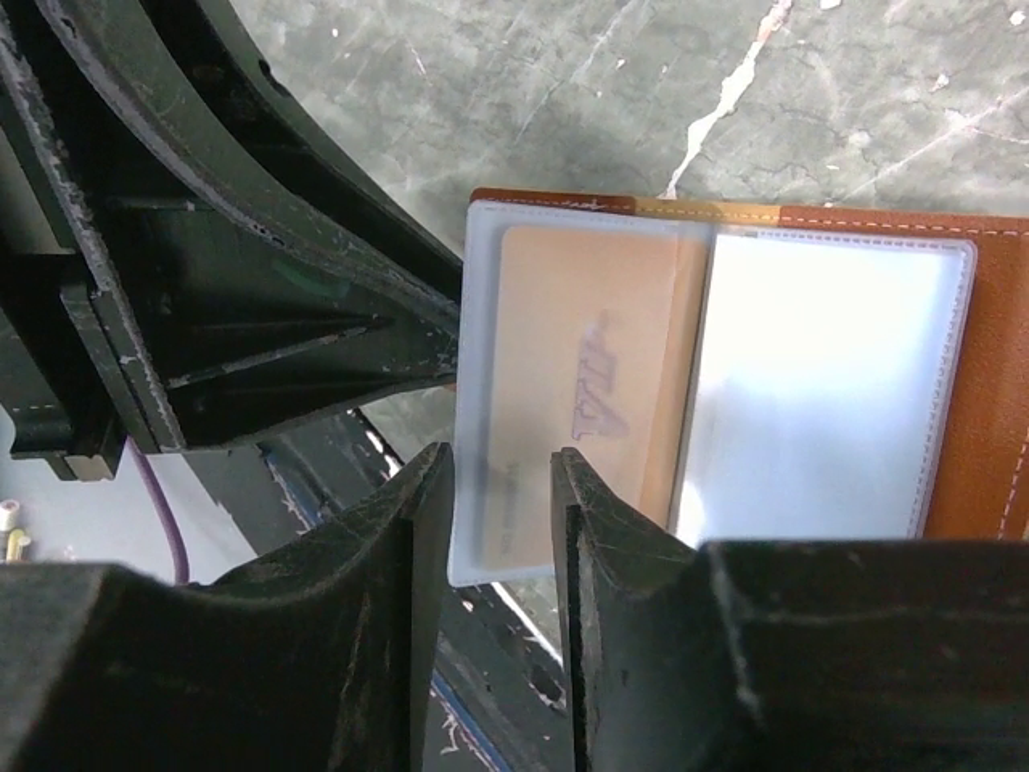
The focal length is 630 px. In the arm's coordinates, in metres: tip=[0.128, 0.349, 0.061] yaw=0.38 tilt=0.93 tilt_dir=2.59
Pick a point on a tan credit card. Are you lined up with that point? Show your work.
Tan credit card: pixel (603, 370)
Spot straight below the gripper: (514, 452)
Error right in the image ≈ 0.012 m
Error up in the image ≈ 0.018 m
Image right, in the arm's axes = (cos(yaw), sin(yaw)) = (cos(0.38), sin(0.38)) = (0.929, 0.371)
Image up, in the arm's axes = (-sin(yaw), cos(yaw)) = (-0.371, 0.929)
Move = error right × image right + error up × image up = 0.012 × (0.929, 0.371) + 0.018 × (-0.371, 0.929) = (0.004, 0.021) m
New position = tip + move = (0.128, 0.349) + (0.004, 0.021) = (0.132, 0.370) m
Distance to move = √(0.004² + 0.021²) = 0.021 m
Lined up (within 0.02 m)? 0.021 ≥ 0.02, so no
